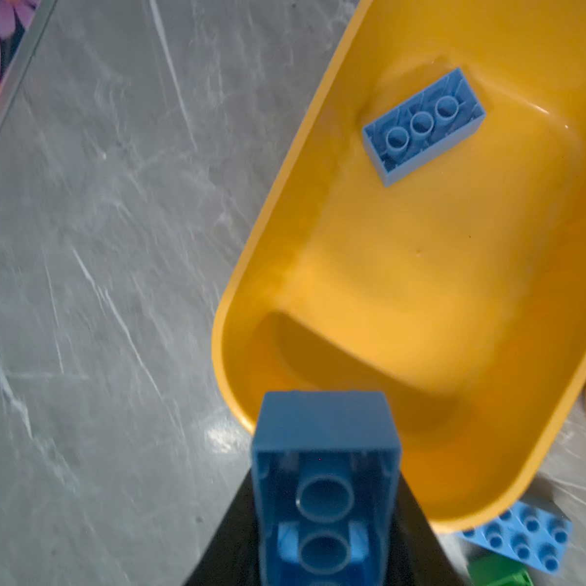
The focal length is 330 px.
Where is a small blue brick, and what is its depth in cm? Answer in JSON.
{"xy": [441, 115], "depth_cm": 18.8}
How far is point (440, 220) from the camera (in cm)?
20.9
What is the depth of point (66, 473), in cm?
24.1
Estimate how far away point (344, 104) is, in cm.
17.9
